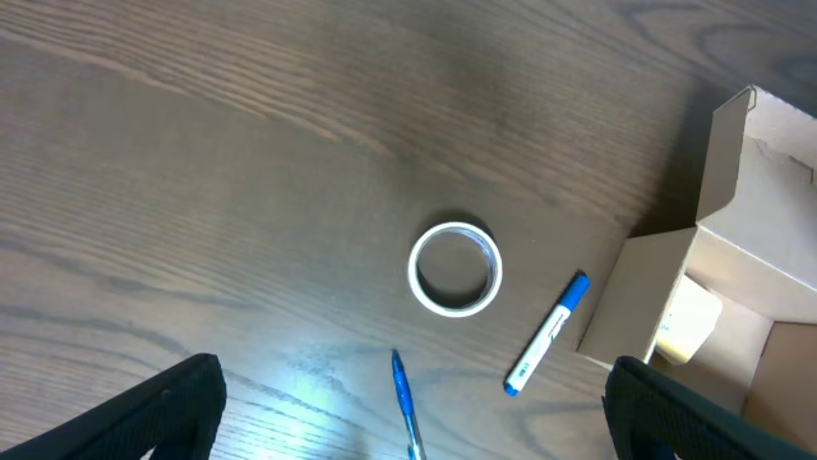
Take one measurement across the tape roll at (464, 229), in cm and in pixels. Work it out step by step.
True size ≈ 9.2 cm
Edge pixels: (455, 222), (455, 317)
Size in pixels = 317 - 222 = 95 px
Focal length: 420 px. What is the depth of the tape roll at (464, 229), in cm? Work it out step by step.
Distance from the camera = focal length × true size / size in pixels = 420 × 9.2 / 95 = 40.7 cm
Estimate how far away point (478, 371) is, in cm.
41.1
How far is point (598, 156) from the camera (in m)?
0.451
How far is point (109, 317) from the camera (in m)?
0.386
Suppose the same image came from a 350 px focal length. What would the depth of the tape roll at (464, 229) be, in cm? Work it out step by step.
Distance from the camera = focal length × true size / size in pixels = 350 × 9.2 / 95 = 33.9 cm
